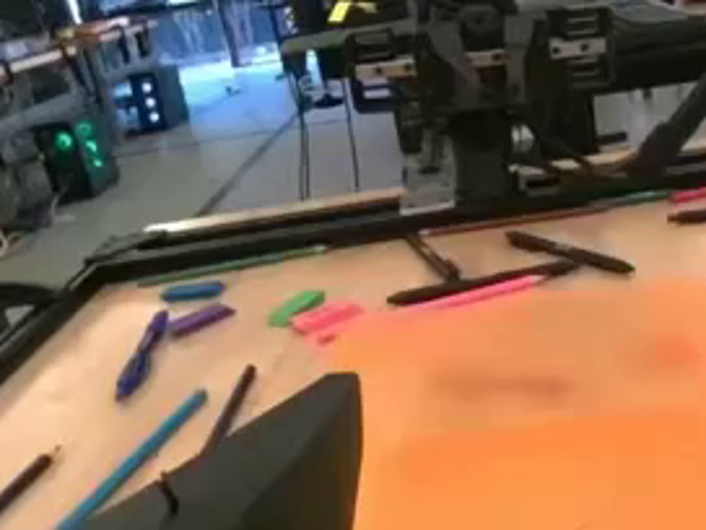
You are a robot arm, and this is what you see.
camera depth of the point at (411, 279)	66.2 centimetres
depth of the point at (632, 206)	70.8 centimetres
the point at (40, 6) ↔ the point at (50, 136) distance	78.8 centimetres
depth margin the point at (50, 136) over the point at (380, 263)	425.9 centimetres
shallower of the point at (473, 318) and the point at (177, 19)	the point at (473, 318)
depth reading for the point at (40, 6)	513.2 centimetres
